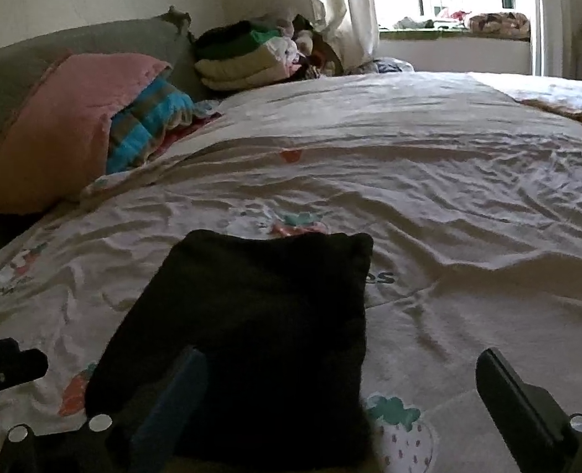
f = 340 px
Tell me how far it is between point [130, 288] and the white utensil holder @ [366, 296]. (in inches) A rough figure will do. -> white utensil holder not visible
Find the pink pillow and give the pixel. -> [67, 126]
Please tell me whether point [498, 448] or point [150, 27] is farther from the camera. -> point [150, 27]
